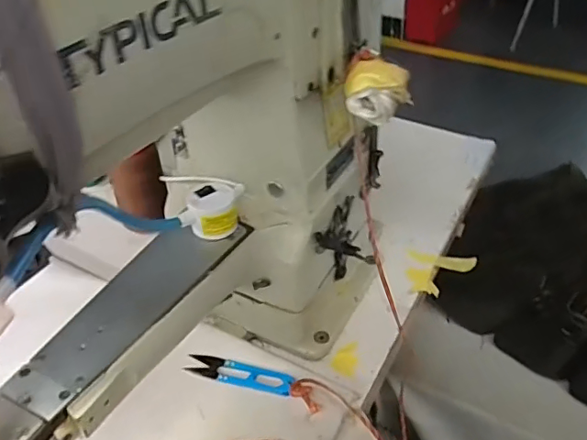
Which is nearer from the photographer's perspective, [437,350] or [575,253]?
[575,253]

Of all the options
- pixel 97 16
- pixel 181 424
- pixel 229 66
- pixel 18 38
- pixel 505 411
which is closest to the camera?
pixel 18 38

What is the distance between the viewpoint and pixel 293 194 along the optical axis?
433mm

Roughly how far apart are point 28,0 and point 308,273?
1.052 ft

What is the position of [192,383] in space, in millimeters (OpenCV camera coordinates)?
(-88, 144, 474)

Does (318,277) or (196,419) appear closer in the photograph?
(196,419)

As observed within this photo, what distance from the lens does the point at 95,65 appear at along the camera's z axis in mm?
241

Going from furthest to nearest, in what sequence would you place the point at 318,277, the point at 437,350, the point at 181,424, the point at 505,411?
the point at 437,350, the point at 505,411, the point at 318,277, the point at 181,424

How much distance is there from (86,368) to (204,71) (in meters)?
0.195

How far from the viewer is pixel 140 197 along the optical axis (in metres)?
0.633

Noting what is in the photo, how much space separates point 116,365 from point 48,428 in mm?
50

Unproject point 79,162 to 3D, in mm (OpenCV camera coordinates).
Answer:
(-99, -27, 254)

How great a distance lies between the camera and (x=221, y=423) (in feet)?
1.483

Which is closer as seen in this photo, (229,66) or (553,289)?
(229,66)

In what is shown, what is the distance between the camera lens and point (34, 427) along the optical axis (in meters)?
0.307

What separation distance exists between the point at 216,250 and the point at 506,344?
0.504 m

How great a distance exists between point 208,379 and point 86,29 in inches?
13.00

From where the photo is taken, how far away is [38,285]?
0.569m

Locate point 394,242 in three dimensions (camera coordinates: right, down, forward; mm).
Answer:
(122, 27, 632)

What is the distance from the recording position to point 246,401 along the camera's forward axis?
0.460 meters

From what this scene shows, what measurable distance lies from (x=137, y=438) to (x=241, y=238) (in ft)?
0.615

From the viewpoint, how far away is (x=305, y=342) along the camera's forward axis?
51.6 centimetres

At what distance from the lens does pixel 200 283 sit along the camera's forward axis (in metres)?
0.393
